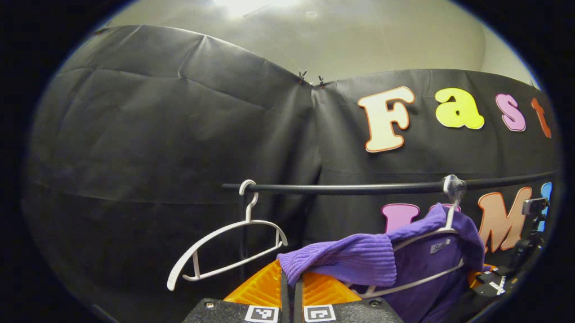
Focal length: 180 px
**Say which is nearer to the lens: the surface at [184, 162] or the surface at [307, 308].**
The surface at [307, 308] is closest.

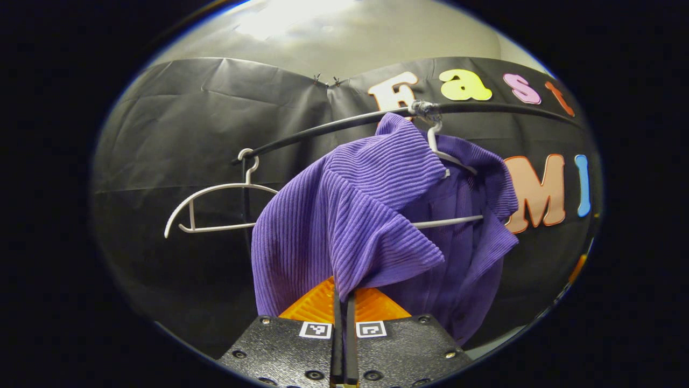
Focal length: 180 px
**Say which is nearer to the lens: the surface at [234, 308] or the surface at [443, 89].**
The surface at [234, 308] is closest.

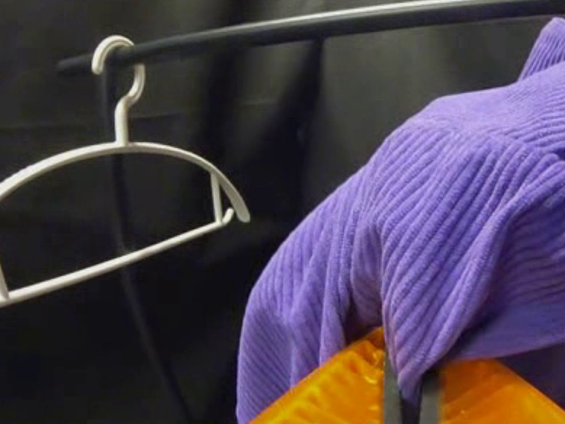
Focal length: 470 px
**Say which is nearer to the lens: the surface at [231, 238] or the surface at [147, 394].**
The surface at [147, 394] is closest.

